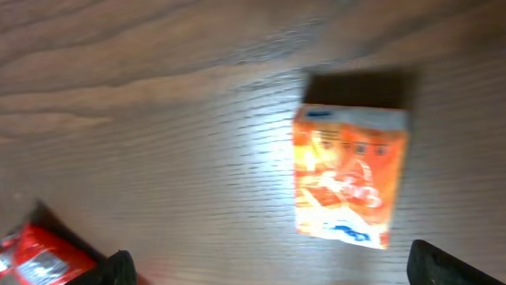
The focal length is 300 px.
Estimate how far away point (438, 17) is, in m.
0.119
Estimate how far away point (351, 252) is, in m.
0.208
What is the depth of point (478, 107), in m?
0.134
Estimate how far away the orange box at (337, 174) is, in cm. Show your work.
Physical size ≈ 4.8 cm
Endpoints: (295, 172), (398, 179)
Size in the image = √((398 − 295)² + (179 − 172)²) = 103 px
Depth = focal length × physical size / size in the image = 300 × 4.8 / 103 = 14.0 cm
